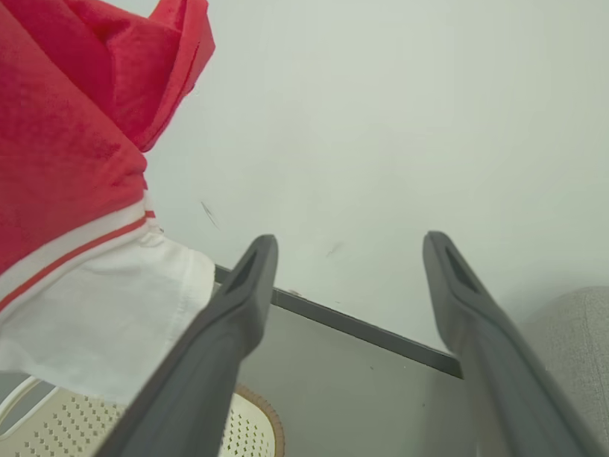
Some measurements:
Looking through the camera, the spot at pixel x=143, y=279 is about 18.9 centimetres away.
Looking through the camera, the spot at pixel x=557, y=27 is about 31.5 centimetres away.
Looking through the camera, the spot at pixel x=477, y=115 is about 39.0 centimetres away.
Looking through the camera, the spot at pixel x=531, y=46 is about 33.4 centimetres away.
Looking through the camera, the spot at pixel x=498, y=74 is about 36.0 centimetres away.
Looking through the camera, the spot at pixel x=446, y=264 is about 8.8 centimetres away.
